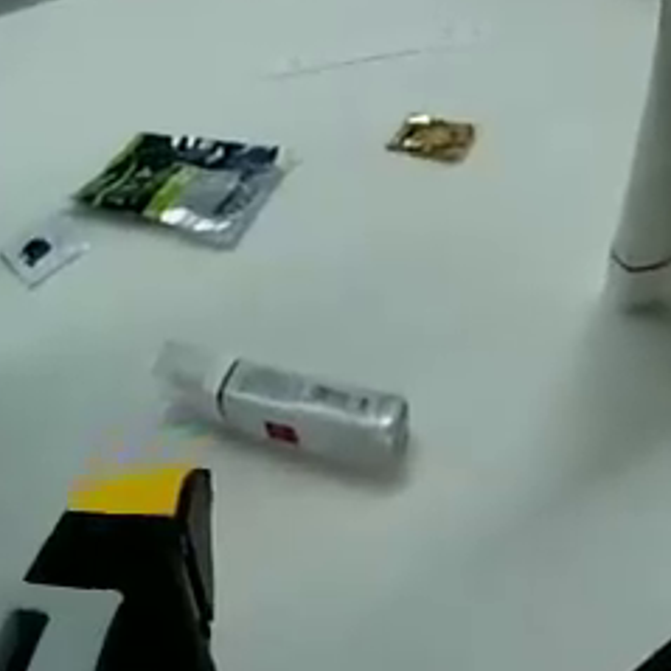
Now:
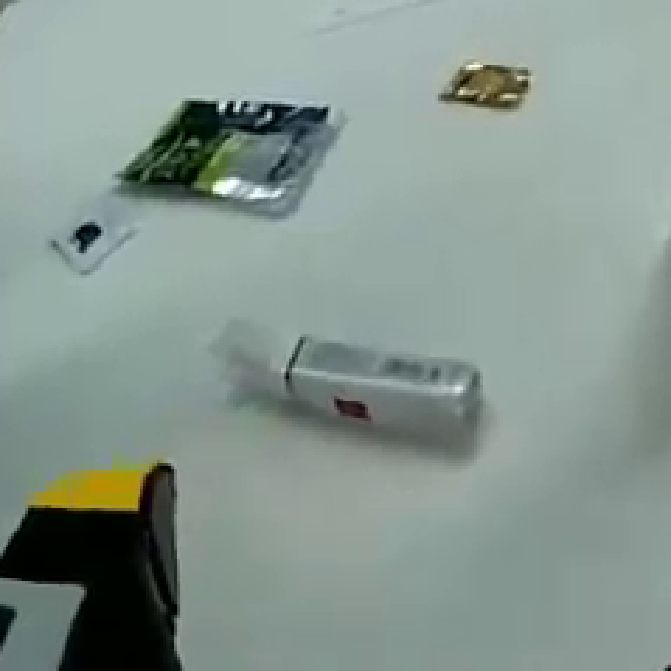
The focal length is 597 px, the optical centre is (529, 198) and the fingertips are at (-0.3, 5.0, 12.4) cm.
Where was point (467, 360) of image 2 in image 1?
[395, 392]
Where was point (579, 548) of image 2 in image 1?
[507, 580]
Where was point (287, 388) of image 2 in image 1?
[219, 409]
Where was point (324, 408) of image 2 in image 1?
[255, 431]
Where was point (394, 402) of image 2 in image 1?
[323, 429]
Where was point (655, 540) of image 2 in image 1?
[585, 574]
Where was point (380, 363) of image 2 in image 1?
[308, 389]
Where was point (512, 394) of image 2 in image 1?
[443, 428]
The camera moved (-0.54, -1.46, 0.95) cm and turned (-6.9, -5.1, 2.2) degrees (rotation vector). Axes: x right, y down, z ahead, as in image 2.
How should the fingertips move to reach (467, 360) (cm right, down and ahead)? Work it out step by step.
Match in image 1: (395, 392)
Lens distortion: too large to triangulate
Estimated depth ≈ 28.4 cm
Right of the camera ≈ -3.0 cm
Down from the camera ≈ 7.9 cm
From the fingertips = (right, down, depth) − fingertips = (-3.0, 7.9, 28.4) − (-0.3, 5.0, 12.4) = (-2.7, 2.9, 16.0) cm
Would closing now pinch that exact spot? no
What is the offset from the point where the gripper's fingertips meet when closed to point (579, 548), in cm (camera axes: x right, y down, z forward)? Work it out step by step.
Match in image 1: (507, 580)
Lens distortion: too large to triangulate
Estimated depth ≈ 21.4 cm
Right of the camera ≈ 2.1 cm
Down from the camera ≈ 14.4 cm
From the fingertips = (right, down, depth) − fingertips = (2.1, 14.4, 21.4) − (-0.3, 5.0, 12.4) = (2.4, 9.4, 9.0) cm
Would closing now pinch that exact spot? no
